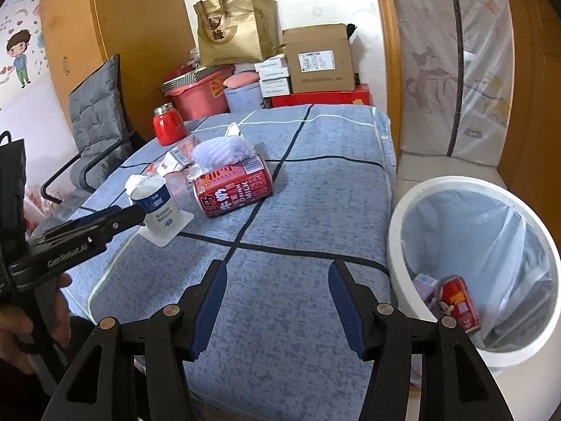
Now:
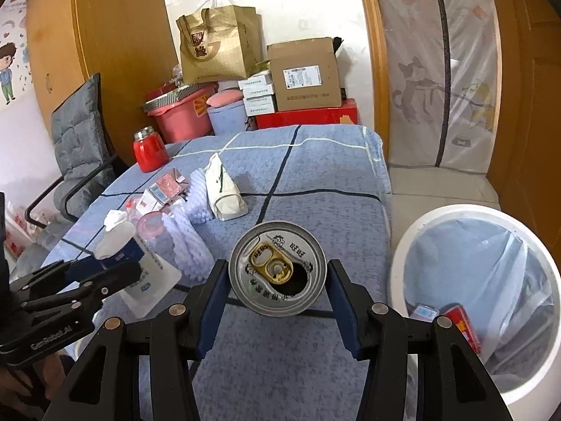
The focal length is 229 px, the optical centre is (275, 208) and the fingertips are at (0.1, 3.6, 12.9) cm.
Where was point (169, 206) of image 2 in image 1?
[188, 168]
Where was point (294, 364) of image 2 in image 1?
[296, 299]
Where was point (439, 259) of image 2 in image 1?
[440, 228]
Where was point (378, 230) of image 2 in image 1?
[379, 191]
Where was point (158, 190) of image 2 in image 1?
[179, 153]
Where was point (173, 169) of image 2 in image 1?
[193, 137]
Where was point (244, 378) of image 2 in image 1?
[249, 311]
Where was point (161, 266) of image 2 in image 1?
[180, 210]
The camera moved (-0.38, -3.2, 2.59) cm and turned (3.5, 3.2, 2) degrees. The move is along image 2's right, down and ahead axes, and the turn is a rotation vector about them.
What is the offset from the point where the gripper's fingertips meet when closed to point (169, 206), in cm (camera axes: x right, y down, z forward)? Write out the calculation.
Same point in image 1: (188, 168)
Lens distortion: too large to triangulate
Depth: about 28.5 cm
Right of the camera: about -14.3 cm
Down from the camera: about -0.3 cm
From the fingertips = (right, down, depth) - fingertips = (-14.3, -0.3, 28.5) - (0.1, 3.6, 12.9) = (-14.4, -3.9, 15.6) cm
Between the fingers? no
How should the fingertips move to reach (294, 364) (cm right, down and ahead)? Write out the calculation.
Same point in image 1: (296, 299)
Lens distortion: too large to triangulate
Depth: about 13.3 cm
Right of the camera: about 1.3 cm
Down from the camera: about 10.9 cm
From the fingertips = (right, down, depth) - fingertips = (1.3, 10.9, 13.3) - (0.1, 3.6, 12.9) = (1.2, 7.3, 0.4) cm
Between the fingers? no
